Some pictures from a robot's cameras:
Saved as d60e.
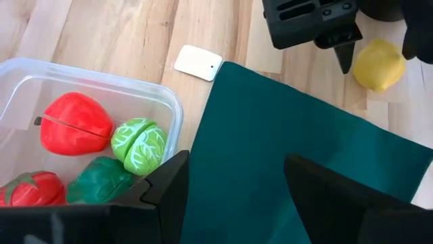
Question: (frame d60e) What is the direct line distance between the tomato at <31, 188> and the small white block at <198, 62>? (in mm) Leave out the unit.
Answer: 199

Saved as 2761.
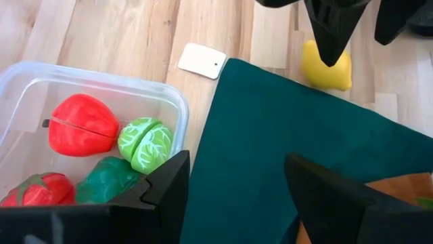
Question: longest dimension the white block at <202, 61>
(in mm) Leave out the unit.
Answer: 53

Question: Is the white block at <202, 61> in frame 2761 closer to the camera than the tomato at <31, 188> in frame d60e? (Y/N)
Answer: N

